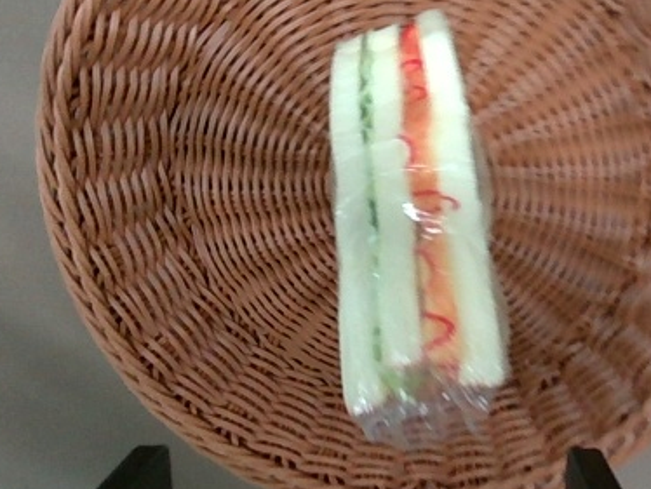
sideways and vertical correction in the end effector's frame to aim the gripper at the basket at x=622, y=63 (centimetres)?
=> Right by 9.6 cm, then up by 10.6 cm
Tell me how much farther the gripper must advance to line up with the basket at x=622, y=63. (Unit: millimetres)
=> Roughly 137 mm
